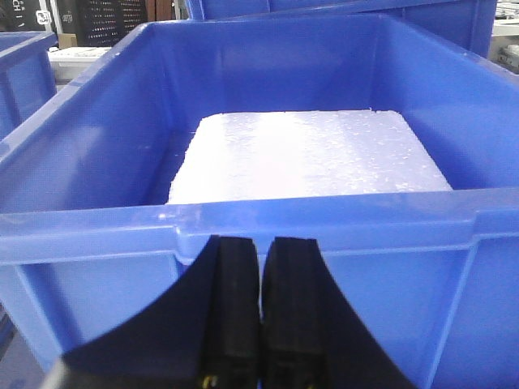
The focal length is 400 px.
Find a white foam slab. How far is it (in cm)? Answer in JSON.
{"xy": [307, 154], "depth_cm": 39.8}
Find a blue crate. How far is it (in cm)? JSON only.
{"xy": [268, 219], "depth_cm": 15.1}
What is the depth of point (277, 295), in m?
0.089
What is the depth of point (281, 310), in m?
0.085
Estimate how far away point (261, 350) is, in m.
0.079
